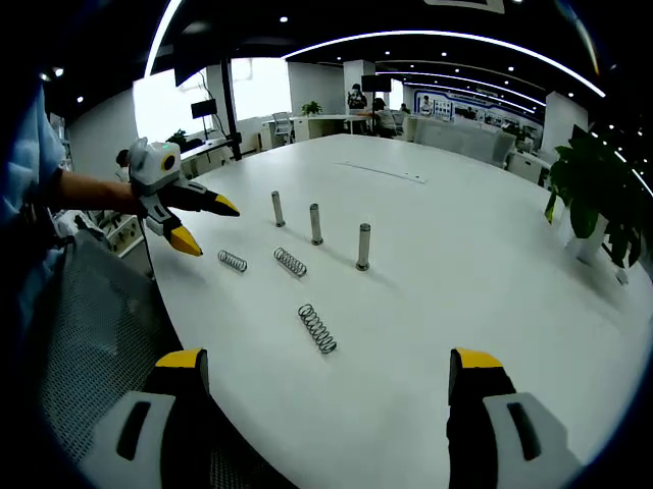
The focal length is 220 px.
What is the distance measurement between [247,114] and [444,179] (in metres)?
4.831

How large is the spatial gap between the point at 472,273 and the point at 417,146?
90.4 cm

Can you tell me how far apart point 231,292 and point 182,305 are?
0.071 m

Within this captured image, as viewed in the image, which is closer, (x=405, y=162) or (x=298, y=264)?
(x=298, y=264)

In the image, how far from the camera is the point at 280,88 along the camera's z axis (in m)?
3.916

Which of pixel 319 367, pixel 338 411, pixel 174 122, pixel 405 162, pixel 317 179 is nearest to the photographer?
pixel 338 411

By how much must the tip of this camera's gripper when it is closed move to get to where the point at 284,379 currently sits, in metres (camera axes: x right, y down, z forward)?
(-0.043, 0.045, 0.030)

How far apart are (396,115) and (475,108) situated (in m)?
3.430

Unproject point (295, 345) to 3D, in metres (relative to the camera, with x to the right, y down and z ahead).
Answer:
(-0.032, 0.085, 0.181)

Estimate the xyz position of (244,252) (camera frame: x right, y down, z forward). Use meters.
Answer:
(-0.125, 0.000, 0.296)

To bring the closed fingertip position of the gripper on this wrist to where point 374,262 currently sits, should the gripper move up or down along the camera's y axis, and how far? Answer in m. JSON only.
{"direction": "up", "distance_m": 0.049}

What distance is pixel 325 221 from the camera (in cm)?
34.9

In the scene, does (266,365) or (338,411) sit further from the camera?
(266,365)

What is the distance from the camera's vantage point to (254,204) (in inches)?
16.65

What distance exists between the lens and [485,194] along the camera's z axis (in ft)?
1.481

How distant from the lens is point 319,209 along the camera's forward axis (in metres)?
0.385

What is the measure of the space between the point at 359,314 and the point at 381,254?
3.96 inches

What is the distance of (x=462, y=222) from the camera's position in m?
0.336

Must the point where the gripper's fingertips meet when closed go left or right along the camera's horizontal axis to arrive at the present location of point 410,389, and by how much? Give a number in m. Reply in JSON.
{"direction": "right", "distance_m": 0.061}

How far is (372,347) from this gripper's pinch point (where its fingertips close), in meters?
0.066

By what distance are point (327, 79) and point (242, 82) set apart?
8.109 feet

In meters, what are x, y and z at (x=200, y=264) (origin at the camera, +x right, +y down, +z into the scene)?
(-0.193, 0.018, 0.279)

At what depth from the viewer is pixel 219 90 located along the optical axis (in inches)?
120.67

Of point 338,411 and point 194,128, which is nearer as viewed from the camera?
point 338,411

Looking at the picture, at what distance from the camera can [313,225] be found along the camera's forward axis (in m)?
0.285

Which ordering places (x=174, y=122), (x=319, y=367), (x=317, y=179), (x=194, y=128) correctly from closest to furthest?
1. (x=319, y=367)
2. (x=317, y=179)
3. (x=174, y=122)
4. (x=194, y=128)

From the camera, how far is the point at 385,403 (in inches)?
5.29
